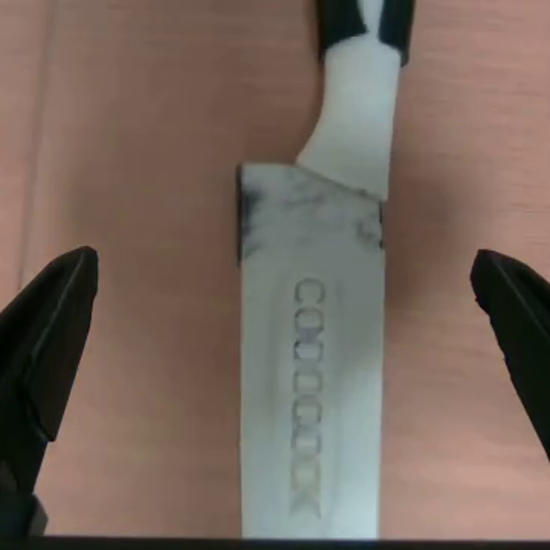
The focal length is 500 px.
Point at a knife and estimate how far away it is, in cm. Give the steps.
Pixel: (312, 257)
Opposite edges: (240, 262), (383, 272)
Apparent span = √((383 − 240)² + (272 − 262)²) = 143 px
True span ≈ 4.2 cm
Depth = focal length × true span ÷ apparent span = 500 × 4.2 ÷ 143 = 14.7 cm
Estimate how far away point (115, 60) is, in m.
0.162
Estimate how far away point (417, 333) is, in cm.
15.7
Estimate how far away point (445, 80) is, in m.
0.161
